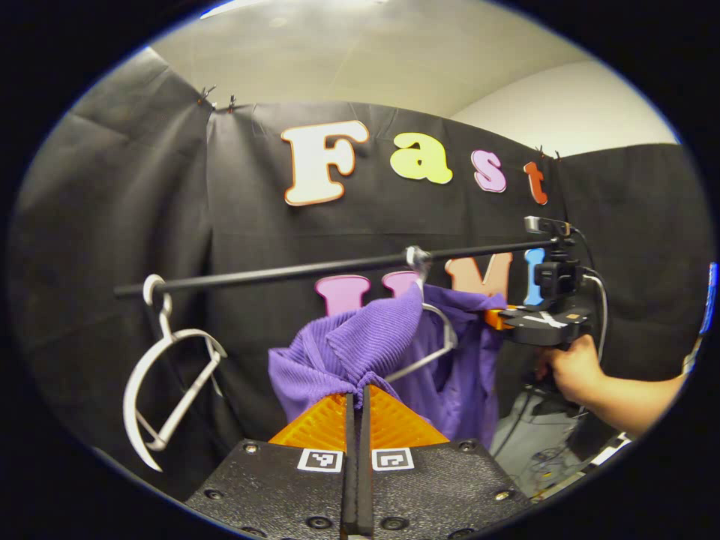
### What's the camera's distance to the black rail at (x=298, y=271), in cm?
About 26.7 centimetres.

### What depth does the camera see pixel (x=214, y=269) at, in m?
0.520 metres or so.

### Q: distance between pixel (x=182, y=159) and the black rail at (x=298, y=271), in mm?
Straight line: 518 millimetres.

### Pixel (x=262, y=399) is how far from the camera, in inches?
Depth: 21.4 inches.

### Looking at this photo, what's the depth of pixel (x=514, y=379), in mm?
The depth is 828 millimetres.

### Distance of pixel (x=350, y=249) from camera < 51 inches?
Yes

